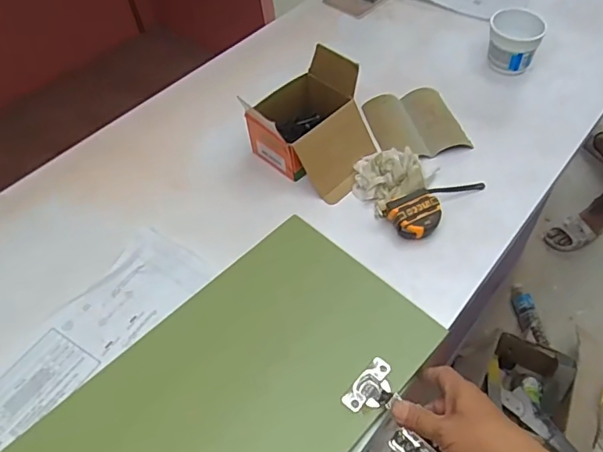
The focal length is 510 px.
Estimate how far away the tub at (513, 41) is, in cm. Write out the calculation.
Endpoints: (516, 8), (516, 74)
Actual size ≈ 11.4 cm
Apparent size = 74 − 8 = 66 px
Distance from the camera = focal length × actual size ÷ apparent size = 510 × 11.4 ÷ 66 = 88.1 cm
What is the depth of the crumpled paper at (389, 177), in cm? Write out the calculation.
Endpoints: (355, 196), (417, 156)
Actual size ≈ 10.3 cm
Apparent size = √((417 − 355)² + (196 − 156)²) = 74 px
Distance from the camera = focal length × actual size ÷ apparent size = 510 × 10.3 ÷ 74 = 71.0 cm
